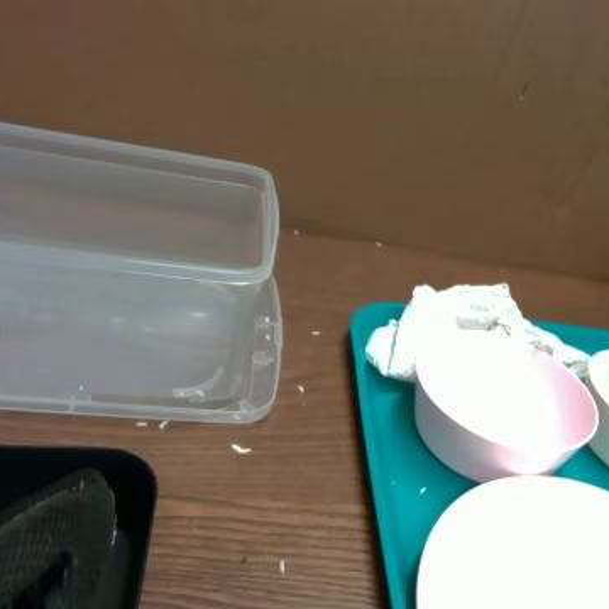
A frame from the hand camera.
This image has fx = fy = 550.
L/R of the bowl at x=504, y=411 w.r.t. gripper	Right.
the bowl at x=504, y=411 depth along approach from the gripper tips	0.234 m.
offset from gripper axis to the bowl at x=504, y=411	0.088 m right and 0.157 m down.
